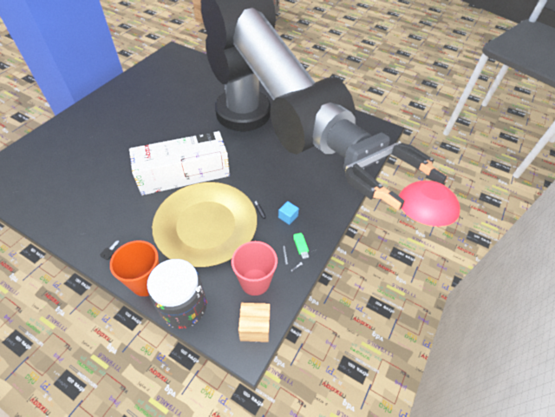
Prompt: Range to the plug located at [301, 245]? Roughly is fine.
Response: 70 cm

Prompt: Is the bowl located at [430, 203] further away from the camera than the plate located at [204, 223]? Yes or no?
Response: No

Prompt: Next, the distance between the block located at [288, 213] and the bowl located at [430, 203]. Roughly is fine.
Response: 29 cm

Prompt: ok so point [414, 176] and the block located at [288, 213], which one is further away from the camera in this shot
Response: Point [414, 176]

